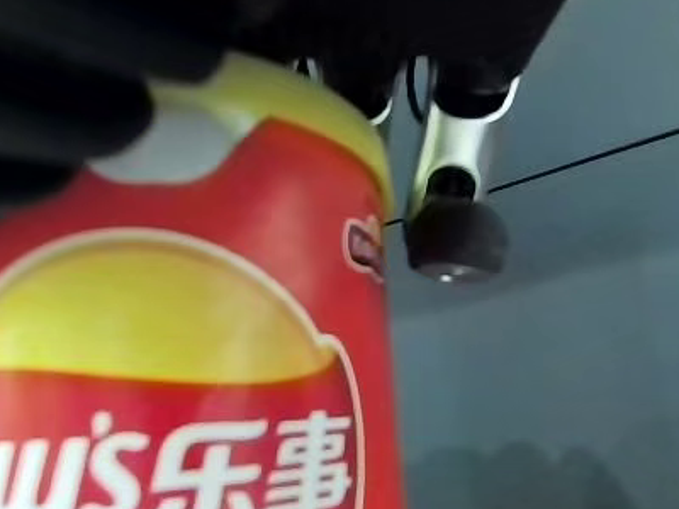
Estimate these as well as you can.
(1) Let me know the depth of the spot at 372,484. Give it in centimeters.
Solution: 6.6 centimetres
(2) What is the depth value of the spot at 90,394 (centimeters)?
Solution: 5.3 centimetres
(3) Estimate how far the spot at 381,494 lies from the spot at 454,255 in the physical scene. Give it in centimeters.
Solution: 6.4 centimetres
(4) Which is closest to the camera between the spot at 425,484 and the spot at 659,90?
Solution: the spot at 659,90
